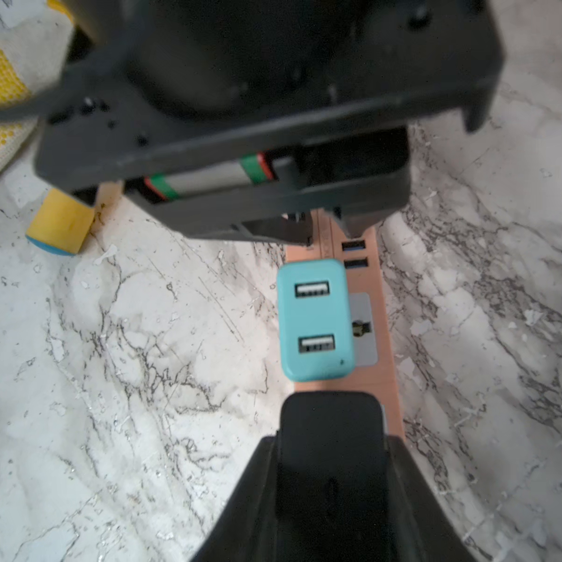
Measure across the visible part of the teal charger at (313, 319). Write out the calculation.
Actual size ≈ 2.5 cm
Opposite edges: (279, 323), (351, 316)
Size in pixels = √((351 - 279)² + (323 - 316)²) = 72 px
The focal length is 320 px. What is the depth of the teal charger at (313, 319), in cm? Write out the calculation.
Distance = focal length × actual size / size in pixels = 320 × 2.5 / 72 = 11.1 cm
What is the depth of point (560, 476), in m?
0.164
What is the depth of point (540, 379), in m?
0.177
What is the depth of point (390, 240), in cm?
19.9
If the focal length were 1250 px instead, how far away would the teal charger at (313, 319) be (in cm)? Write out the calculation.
Distance = focal length × actual size / size in pixels = 1250 × 2.5 / 72 = 43.4 cm
